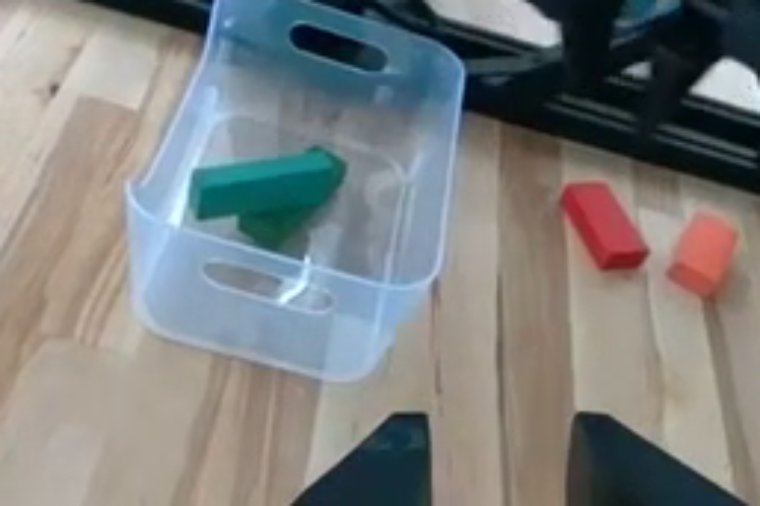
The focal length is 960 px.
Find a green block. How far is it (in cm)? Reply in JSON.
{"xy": [267, 187], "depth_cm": 49.4}
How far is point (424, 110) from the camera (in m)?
0.571
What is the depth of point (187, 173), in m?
0.512
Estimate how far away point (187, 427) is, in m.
0.422
